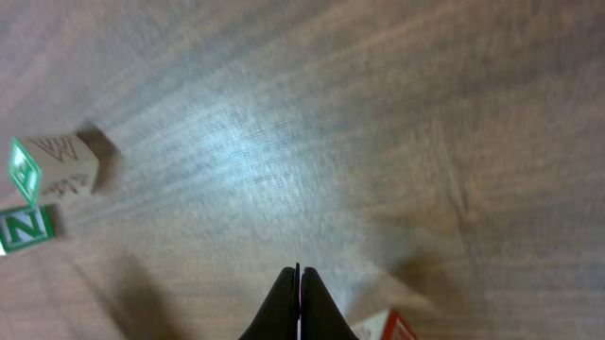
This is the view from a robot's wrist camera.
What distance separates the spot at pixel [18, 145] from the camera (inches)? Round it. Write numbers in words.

six inches

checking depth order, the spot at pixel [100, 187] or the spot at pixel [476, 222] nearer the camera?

the spot at pixel [476, 222]

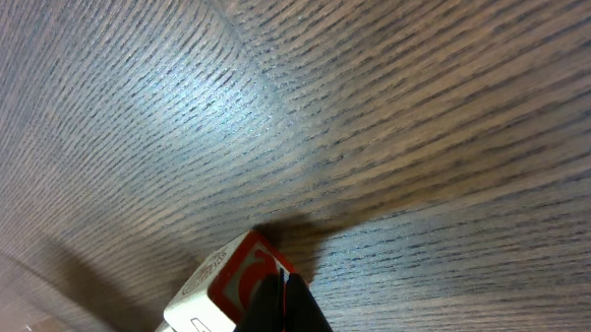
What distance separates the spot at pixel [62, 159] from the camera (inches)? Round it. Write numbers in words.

five inches

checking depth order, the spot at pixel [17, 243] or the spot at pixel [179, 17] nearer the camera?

the spot at pixel [179, 17]

